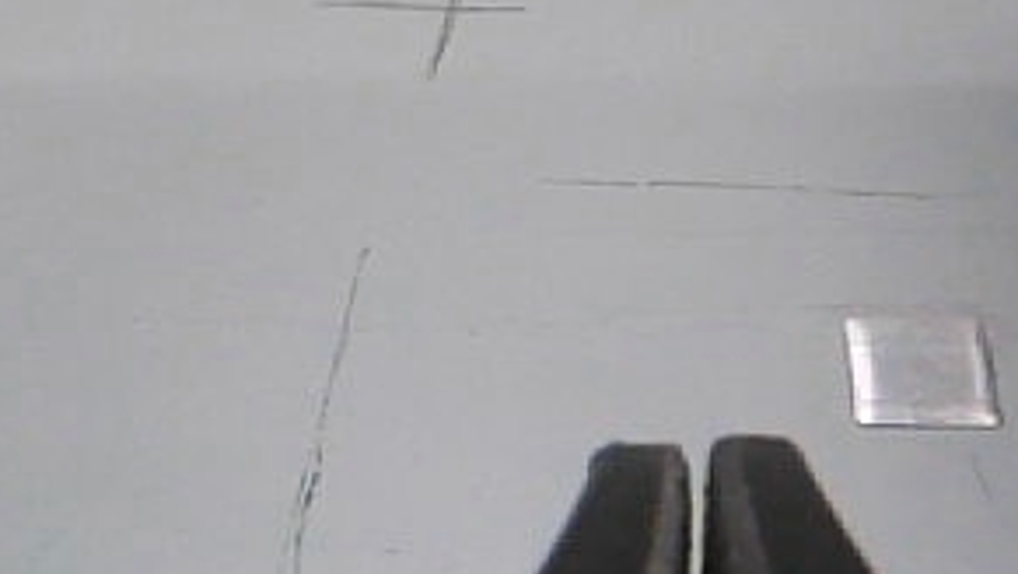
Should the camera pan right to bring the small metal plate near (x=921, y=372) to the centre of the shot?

Yes.

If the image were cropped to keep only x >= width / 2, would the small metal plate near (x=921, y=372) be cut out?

No.

